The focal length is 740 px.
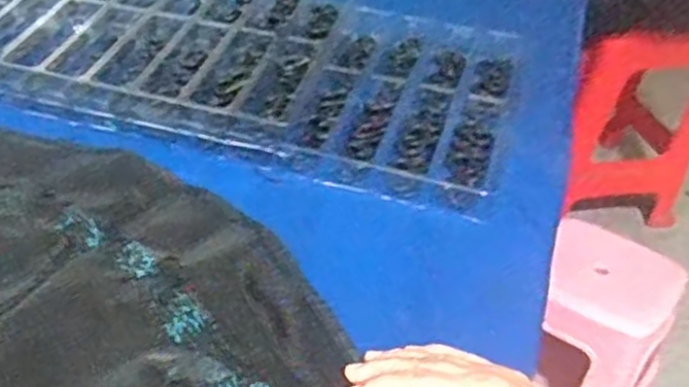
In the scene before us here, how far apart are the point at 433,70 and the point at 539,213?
0.257 m

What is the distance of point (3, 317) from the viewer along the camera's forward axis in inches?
21.96

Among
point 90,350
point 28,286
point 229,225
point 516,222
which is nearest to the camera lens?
point 90,350

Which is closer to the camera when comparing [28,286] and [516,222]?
[28,286]

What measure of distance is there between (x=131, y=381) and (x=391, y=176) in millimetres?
337

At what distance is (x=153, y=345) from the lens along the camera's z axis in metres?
0.539

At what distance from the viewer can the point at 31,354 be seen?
520 mm

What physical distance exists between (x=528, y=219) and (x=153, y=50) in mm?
430

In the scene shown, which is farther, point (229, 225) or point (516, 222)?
point (516, 222)

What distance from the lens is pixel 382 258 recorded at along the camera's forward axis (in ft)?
2.377

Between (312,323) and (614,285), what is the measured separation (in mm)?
993

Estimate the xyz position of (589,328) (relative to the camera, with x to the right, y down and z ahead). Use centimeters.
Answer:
(40.1, 23.4, 133.8)

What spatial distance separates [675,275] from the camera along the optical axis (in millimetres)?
1437

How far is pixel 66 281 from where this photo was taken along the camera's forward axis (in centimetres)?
58.3

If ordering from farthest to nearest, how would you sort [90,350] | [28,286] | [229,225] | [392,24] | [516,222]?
[392,24] → [516,222] → [229,225] → [28,286] → [90,350]

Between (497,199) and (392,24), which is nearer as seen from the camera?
(497,199)

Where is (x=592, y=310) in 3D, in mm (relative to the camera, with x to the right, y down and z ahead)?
(444, 222, 1469)

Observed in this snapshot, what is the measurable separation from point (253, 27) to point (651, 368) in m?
1.038

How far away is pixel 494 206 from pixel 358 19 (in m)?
0.372

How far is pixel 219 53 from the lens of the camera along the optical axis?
821 millimetres

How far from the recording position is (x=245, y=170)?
74.3 cm

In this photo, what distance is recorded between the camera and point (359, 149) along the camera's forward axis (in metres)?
0.771

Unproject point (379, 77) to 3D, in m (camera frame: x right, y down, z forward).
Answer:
(0.033, -0.128, 0.888)
